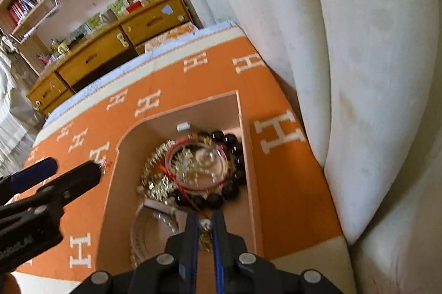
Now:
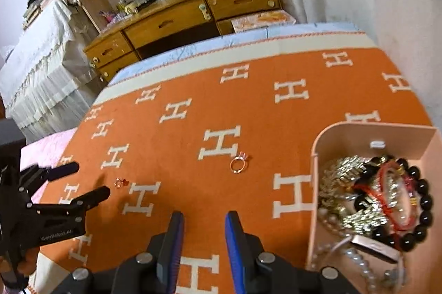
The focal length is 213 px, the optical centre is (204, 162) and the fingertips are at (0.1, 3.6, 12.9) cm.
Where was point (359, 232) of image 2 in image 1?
[159, 198]
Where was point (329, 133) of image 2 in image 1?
[135, 130]
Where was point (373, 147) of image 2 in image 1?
[180, 130]
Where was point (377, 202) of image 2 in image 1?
[167, 172]
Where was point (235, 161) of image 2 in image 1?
[103, 168]
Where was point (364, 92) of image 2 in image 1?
[209, 83]
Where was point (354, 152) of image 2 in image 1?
[169, 138]
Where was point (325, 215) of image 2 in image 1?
[143, 191]
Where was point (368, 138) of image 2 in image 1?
[173, 123]
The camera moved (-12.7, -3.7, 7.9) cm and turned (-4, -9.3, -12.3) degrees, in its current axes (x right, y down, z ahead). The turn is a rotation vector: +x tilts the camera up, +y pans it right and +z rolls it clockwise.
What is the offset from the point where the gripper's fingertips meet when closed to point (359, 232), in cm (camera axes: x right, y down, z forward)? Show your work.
Same point in image 1: (159, 198)
Lens distortion: too large to triangulate
Depth ≈ 11.9 cm
Right of the camera ≈ 11.4 cm
Down from the camera ≈ 5.1 cm
Offset = (right, down, depth) − fingertips = (11.4, 5.1, 11.9) − (0.1, 3.6, 12.9) = (11.3, 1.5, -1.0) cm
If I closed now, would that point be between the fingertips? no
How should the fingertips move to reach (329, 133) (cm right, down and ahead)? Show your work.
Same point in image 1: (135, 130)
Lens distortion: too large to triangulate
Depth ≈ 14.5 cm
Right of the camera ≈ 9.9 cm
Down from the camera ≈ -2.3 cm
Offset = (right, down, depth) − fingertips = (9.9, -2.3, 14.5) − (0.1, 3.6, 12.9) = (9.8, -5.9, 1.6) cm
If I closed now, would that point be between the fingertips? no
